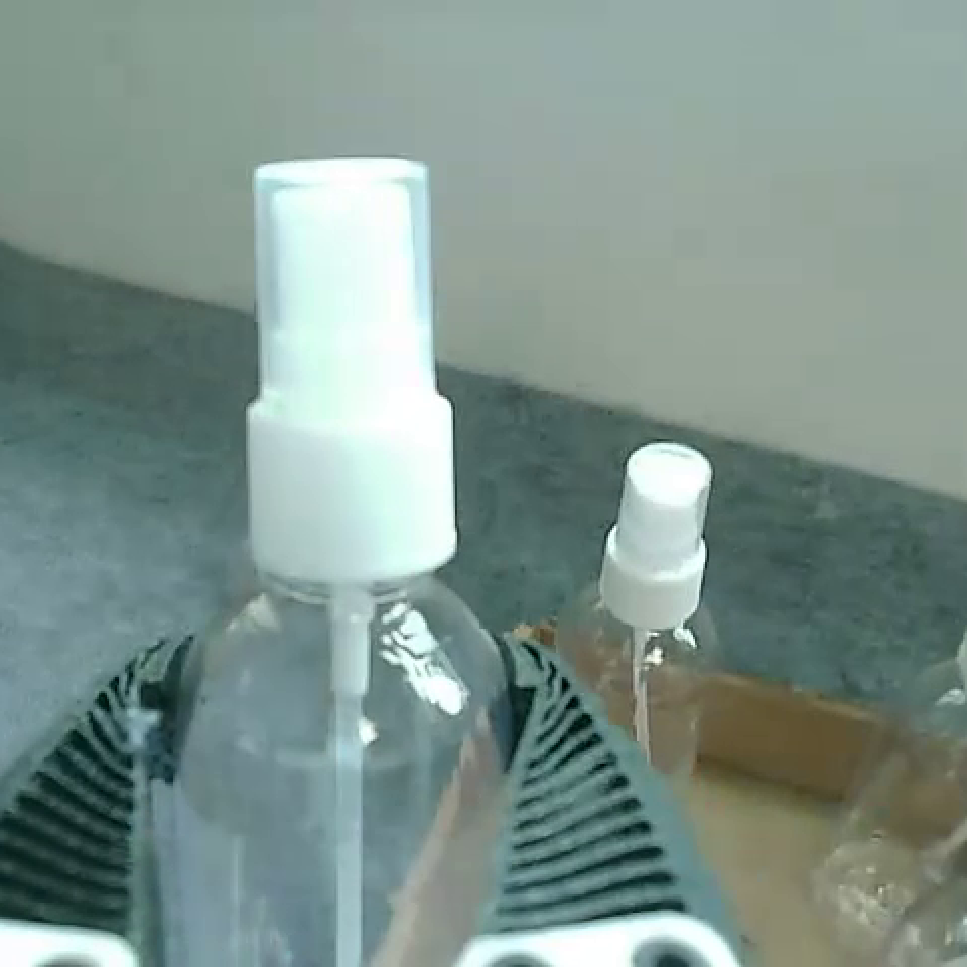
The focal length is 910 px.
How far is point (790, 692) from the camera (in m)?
0.269
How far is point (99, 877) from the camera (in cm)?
8.5
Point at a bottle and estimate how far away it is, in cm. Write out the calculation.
Pixel: (639, 635)
Edges: (563, 613), (708, 613)
Apparent size = 708 - 563 = 145 px
Real size ≈ 3.5 cm
Distance = focal length * real size / apparent size = 910 * 3.5 / 145 = 22.0 cm
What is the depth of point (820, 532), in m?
0.369
